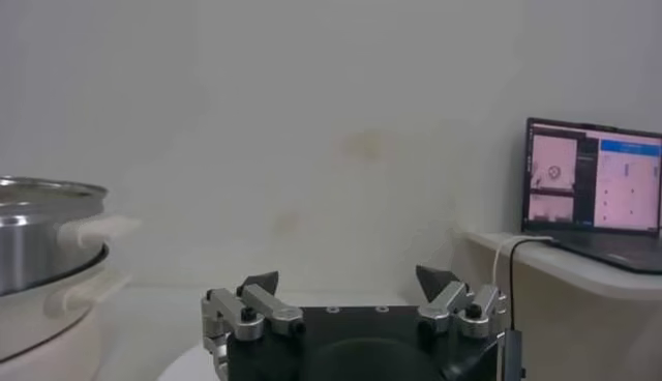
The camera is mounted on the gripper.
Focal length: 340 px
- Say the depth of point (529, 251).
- It's roughly 573 mm from the lens.
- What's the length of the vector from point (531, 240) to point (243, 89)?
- I'd say 622 mm.
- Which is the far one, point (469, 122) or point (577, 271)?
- Probably point (469, 122).
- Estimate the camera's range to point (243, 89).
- Looks like 676 mm.
